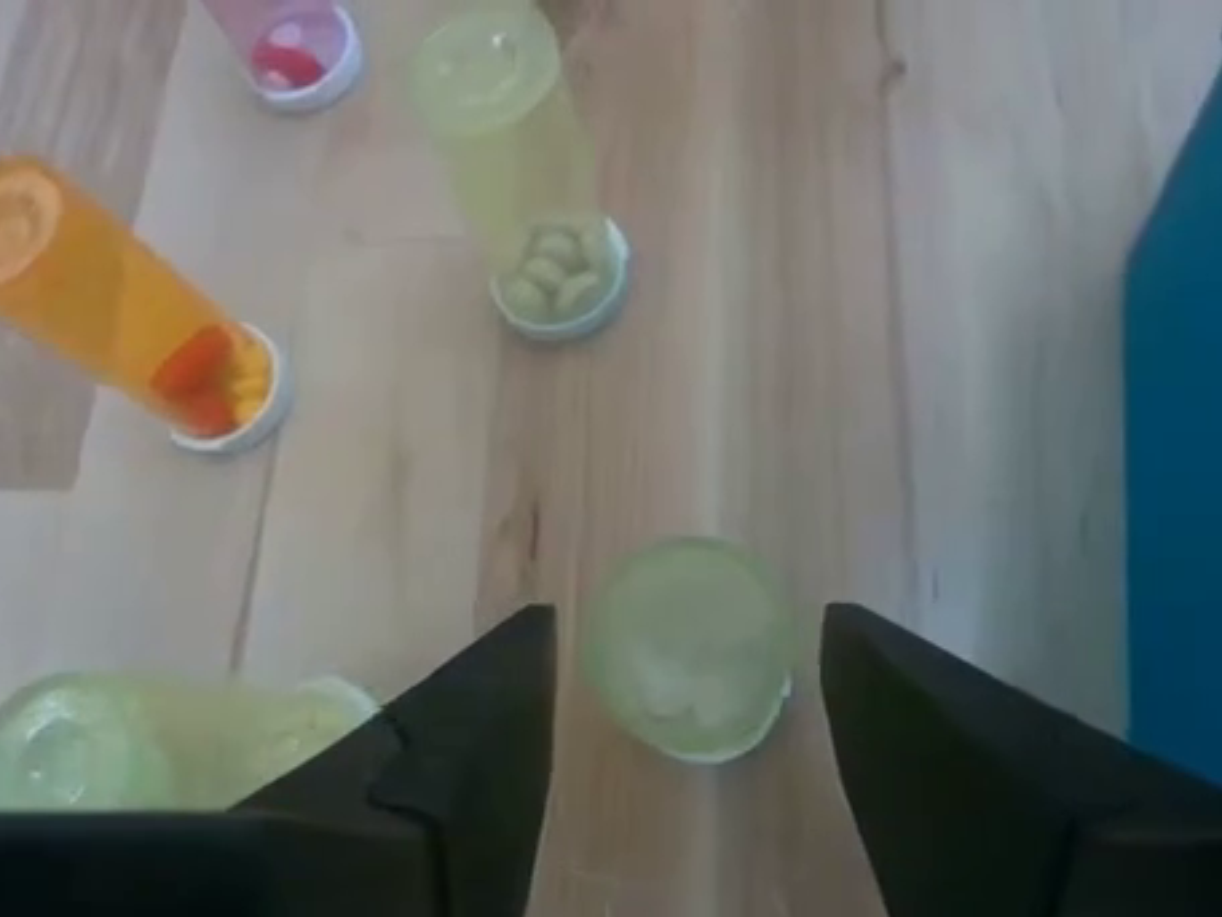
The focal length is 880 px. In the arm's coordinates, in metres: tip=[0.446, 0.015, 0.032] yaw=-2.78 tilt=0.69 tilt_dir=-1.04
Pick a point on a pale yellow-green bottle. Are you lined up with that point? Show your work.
Pale yellow-green bottle: at (687, 644)
Where the gripper would land if it went straight down: (705, 672)
Error right in the image ≈ -0.003 m
Error up in the image ≈ 0.004 m
Image right, in the arm's axes = (cos(yaw), sin(yaw)) = (cos(-2.78), sin(-2.78)) = (-0.935, -0.354)
Image up, in the arm's axes = (-sin(yaw), cos(yaw)) = (0.354, -0.935)
Move = error right · image right + error up · image up = -0.003 · (-0.935, -0.354) + 0.004 · (0.354, -0.935) = (0.004, -0.003) m
New position = tip + move = (0.446, 0.015) + (0.004, -0.003) = (0.450, 0.012) m
Distance to move = √(0.004² + (-0.003)²) = 0.005 m
Lined up (within 0.02 m)? 0.005 < 0.02, so yes
